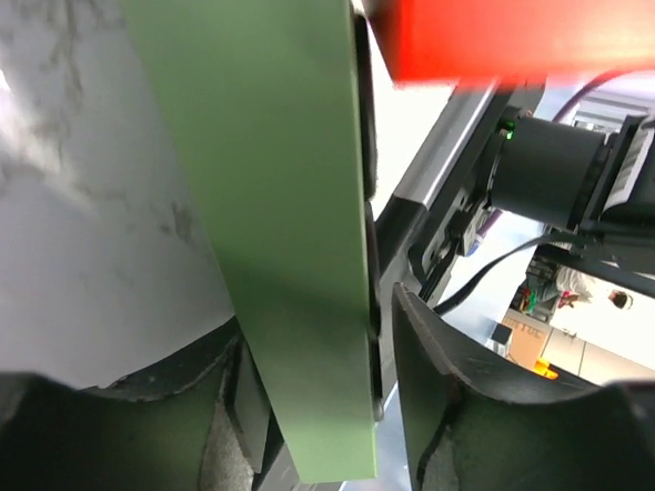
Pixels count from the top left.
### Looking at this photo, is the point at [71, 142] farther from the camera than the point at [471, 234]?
No

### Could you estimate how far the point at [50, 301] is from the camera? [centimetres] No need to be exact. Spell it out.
Nine centimetres

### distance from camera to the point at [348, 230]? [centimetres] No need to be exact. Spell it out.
Eight centimetres

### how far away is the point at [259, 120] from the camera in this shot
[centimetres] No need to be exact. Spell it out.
Seven centimetres

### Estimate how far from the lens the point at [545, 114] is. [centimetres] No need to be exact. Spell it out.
Forty-two centimetres

